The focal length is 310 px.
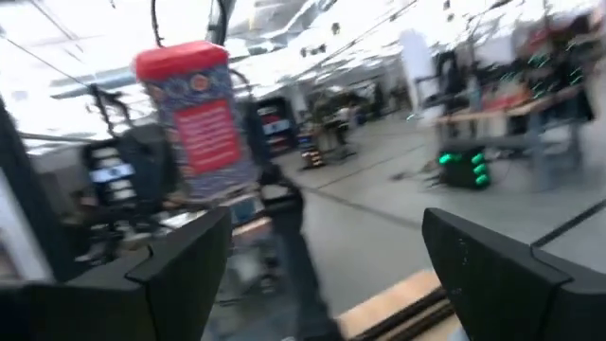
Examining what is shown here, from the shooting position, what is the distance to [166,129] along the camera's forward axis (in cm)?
16.6

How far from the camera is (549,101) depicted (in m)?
2.75

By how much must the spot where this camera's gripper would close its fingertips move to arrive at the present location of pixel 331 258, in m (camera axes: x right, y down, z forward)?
(0.280, 0.835, 2.822)

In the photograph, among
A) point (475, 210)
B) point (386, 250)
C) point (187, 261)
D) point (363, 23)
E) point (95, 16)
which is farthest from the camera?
point (363, 23)

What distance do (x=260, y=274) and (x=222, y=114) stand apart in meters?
2.48

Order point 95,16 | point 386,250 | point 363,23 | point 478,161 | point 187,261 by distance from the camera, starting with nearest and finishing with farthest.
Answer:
point 187,261 → point 386,250 → point 478,161 → point 95,16 → point 363,23

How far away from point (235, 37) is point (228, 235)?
5.57 metres

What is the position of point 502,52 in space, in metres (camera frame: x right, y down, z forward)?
(2.255, -1.300, 3.419)

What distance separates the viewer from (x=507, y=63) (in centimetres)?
319.5

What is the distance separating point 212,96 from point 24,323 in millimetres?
144

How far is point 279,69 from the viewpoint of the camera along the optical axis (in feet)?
17.45

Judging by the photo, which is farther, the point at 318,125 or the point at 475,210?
the point at 318,125

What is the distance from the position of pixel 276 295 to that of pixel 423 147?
4.11 m

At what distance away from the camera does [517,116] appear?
115.48 inches

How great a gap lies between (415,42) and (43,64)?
4.58 meters

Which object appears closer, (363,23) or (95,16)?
(95,16)

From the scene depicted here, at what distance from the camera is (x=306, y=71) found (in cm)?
540.8

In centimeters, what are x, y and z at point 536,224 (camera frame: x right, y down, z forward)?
(186.0, 44.7, 241.1)

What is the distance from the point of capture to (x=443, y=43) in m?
4.06

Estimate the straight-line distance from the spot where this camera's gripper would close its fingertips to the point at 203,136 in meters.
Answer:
0.10

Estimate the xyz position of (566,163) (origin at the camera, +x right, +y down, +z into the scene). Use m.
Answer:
(2.804, -0.053, 3.218)

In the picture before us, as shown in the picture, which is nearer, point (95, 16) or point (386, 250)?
point (386, 250)

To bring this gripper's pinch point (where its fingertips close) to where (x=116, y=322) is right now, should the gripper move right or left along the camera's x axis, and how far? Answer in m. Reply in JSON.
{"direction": "left", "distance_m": 0.041}

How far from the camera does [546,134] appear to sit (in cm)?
323.4

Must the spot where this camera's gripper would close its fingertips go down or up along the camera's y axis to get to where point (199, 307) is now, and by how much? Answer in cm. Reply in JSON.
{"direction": "down", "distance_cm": 1.9}

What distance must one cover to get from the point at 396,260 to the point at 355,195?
6.044ft

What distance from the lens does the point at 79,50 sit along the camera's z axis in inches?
147.17
